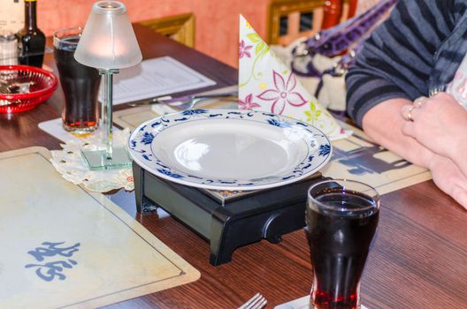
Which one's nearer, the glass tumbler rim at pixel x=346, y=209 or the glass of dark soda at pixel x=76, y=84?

The glass tumbler rim

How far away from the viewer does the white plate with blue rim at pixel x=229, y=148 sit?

About 1.51 metres

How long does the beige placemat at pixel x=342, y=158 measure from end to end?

About 0.44 metres

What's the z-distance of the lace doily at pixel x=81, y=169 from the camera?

About 1.58 metres

